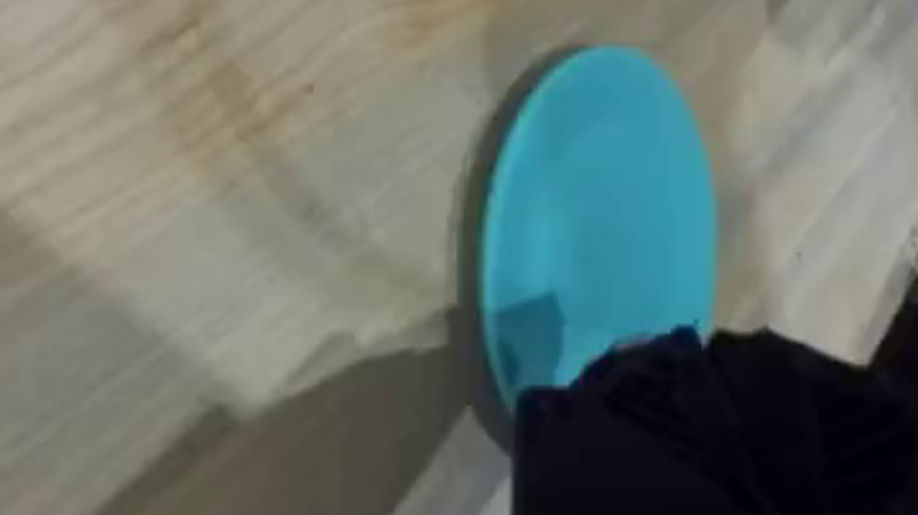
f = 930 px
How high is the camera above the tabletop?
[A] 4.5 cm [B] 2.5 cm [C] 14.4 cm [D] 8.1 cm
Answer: [C] 14.4 cm
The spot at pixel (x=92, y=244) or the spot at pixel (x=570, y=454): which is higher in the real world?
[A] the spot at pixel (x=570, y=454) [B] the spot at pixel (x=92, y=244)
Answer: [A] the spot at pixel (x=570, y=454)
